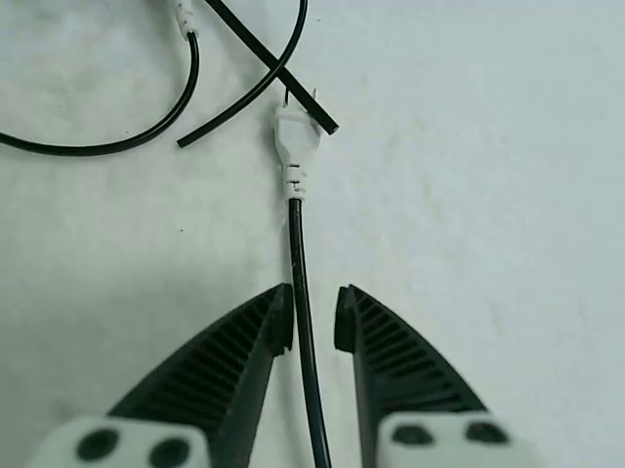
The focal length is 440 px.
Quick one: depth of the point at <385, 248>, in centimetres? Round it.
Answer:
~19 centimetres
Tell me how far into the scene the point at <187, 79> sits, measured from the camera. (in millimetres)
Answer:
~193 millimetres
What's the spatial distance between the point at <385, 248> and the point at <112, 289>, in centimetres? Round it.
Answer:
~11 centimetres
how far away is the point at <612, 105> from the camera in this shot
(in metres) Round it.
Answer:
~0.25 metres
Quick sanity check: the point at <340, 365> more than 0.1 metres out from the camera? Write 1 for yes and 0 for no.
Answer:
1
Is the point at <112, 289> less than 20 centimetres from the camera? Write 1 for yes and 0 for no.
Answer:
1
